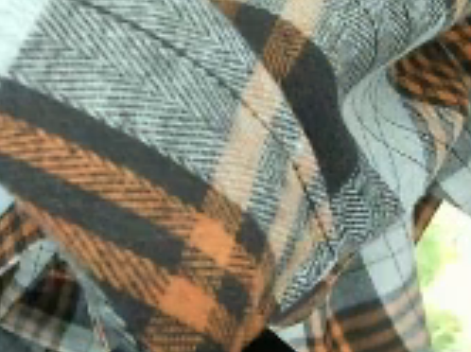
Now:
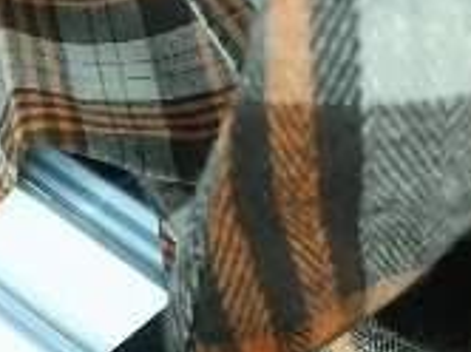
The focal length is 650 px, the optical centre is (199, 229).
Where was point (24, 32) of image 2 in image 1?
out of view
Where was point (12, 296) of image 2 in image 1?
out of view
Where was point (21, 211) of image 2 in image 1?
out of view
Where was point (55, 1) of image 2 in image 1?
out of view
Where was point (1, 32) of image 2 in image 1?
out of view
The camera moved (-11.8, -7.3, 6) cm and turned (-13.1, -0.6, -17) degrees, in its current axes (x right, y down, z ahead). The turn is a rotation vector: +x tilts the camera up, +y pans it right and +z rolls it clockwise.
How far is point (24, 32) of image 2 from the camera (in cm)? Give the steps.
Same point in image 1: out of view, so can't triangulate
Depth ≈ 46.3 cm
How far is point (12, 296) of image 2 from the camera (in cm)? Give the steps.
Same point in image 1: out of view, so can't triangulate
Depth ≈ 54.5 cm
